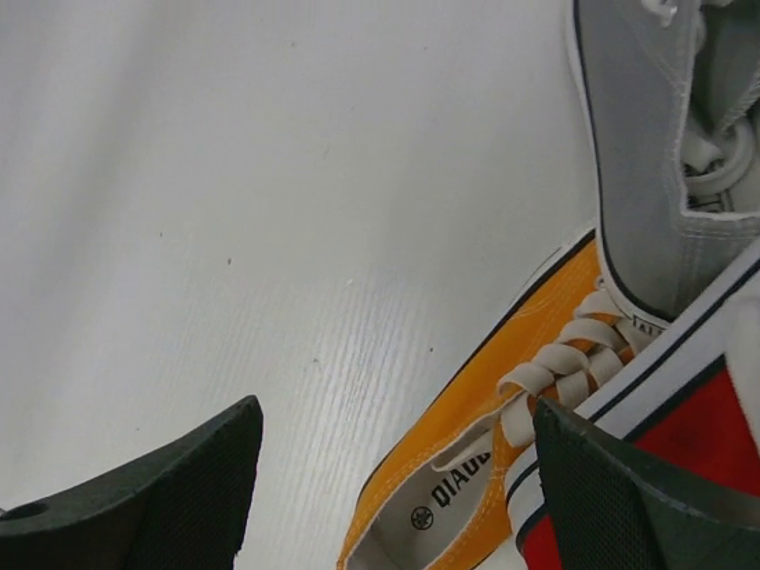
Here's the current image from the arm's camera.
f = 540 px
the grey shoe located at (x=665, y=180) ahead of fingertips along the tool axis - 0.071 m.
the orange shoe located at (x=473, y=476) along-axis offset from fingertips - 0.036 m.
the grey shoe located at (x=665, y=180) horizontal side vs hand - Right.
the red shoe located at (x=735, y=442) lateral displacement from the fingertips - Right: 0.090 m.
